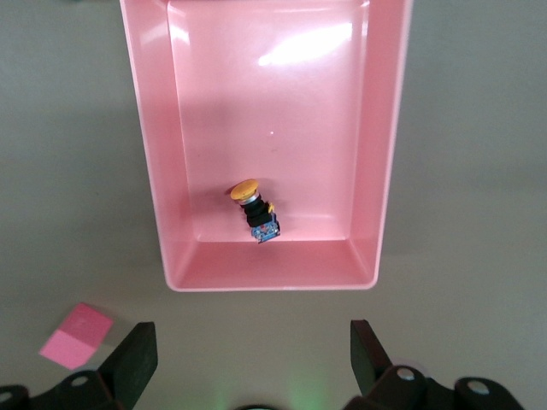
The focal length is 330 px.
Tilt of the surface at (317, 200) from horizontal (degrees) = 1
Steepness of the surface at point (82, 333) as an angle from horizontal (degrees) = 88
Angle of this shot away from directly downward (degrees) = 23
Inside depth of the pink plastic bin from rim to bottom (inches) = 3.8
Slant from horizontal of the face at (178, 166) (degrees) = 85
